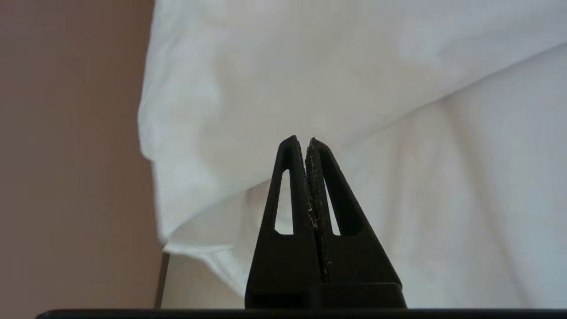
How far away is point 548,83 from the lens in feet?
0.563
